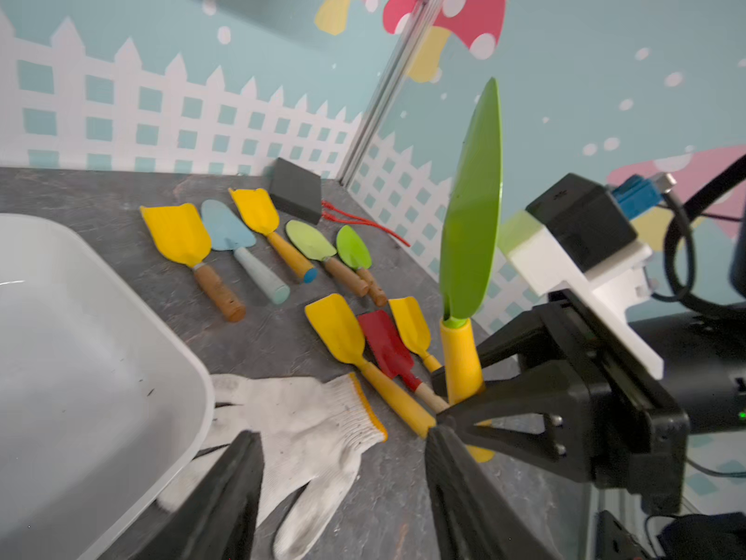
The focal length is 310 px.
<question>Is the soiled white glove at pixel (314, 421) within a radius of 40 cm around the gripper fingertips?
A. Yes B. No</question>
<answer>A.</answer>
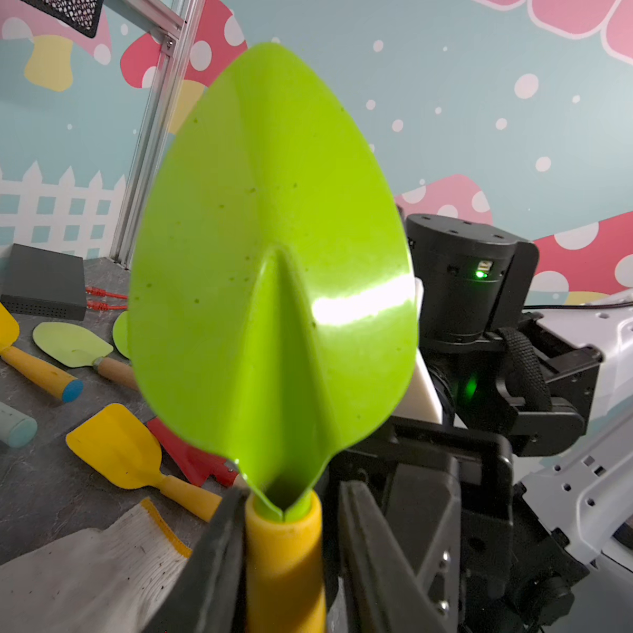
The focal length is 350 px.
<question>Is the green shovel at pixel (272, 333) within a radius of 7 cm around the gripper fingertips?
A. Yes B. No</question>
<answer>A.</answer>
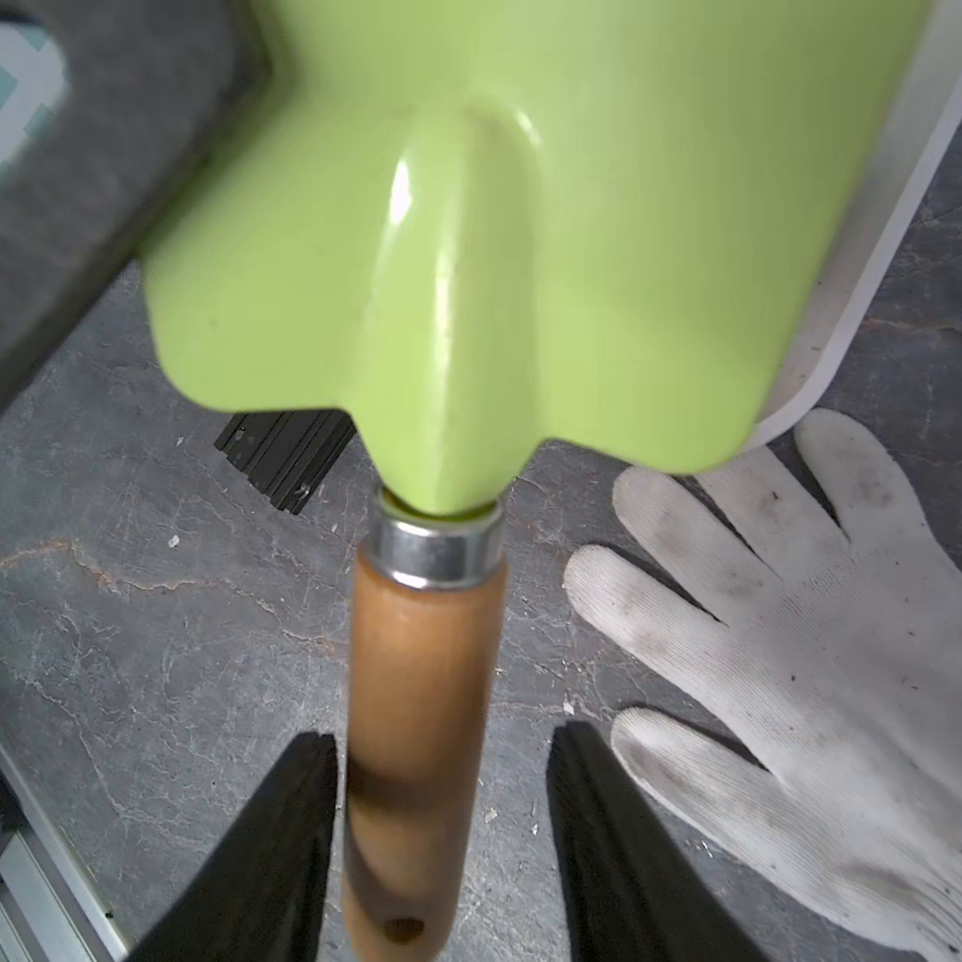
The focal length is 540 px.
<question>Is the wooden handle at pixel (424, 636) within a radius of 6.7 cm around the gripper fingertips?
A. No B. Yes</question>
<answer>B.</answer>
